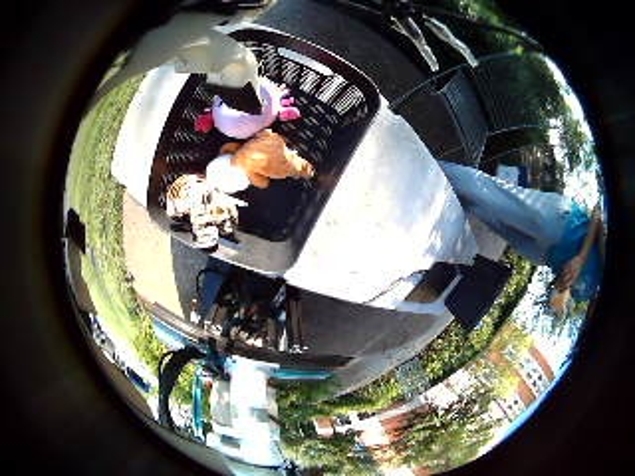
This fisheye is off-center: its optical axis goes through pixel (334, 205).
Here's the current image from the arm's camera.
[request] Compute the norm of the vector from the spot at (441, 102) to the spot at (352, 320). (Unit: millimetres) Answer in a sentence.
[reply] Taking depth into account, the spot at (441, 102) and the spot at (352, 320) are 2243 millimetres apart.
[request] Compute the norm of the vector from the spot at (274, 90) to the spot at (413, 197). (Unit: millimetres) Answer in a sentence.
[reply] Taking depth into account, the spot at (274, 90) and the spot at (413, 197) are 464 millimetres apart.
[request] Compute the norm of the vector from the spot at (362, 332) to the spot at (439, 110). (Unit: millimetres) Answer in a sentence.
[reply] Taking depth into account, the spot at (362, 332) and the spot at (439, 110) are 2410 millimetres apart.
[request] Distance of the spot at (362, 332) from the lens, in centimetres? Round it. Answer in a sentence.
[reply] The spot at (362, 332) lies at roughly 147 centimetres from the camera.
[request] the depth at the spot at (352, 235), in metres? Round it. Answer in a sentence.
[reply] In camera coordinates, the spot at (352, 235) has a depth of 0.42 metres.
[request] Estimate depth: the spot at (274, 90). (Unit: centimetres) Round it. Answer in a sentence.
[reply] The spot at (274, 90) has a depth from the camera of 19 centimetres.
